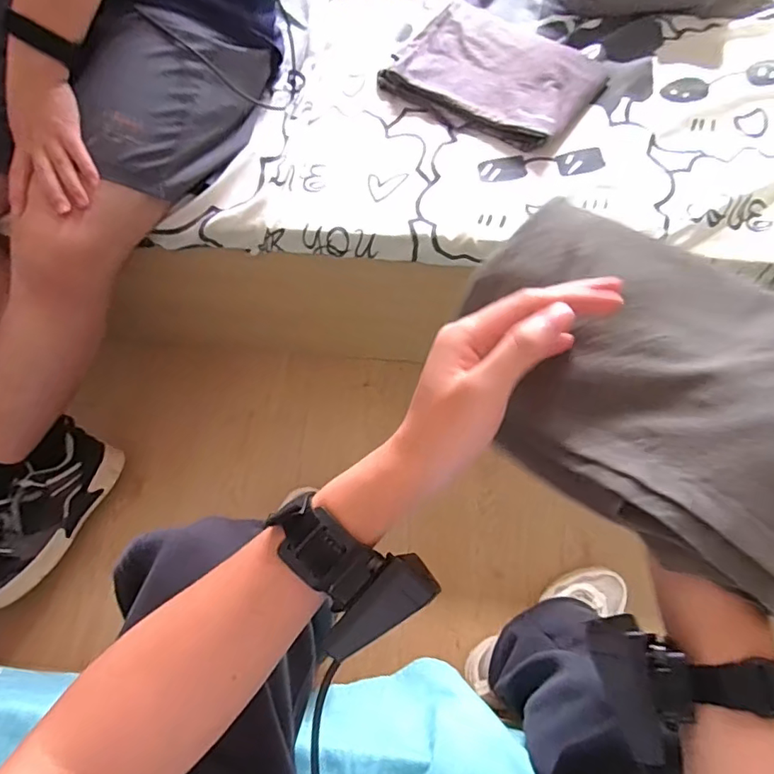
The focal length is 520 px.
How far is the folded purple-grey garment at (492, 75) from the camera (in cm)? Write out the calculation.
Edges: (408, 43), (579, 120)
Physical size ≈ 27.7 cm
Size in the image = √((579 − 408)² + (120 − 43)²) = 188 px
Depth = focal length × physical size ÷ size in the image = 520 × 27.7 ÷ 188 = 76.6 cm
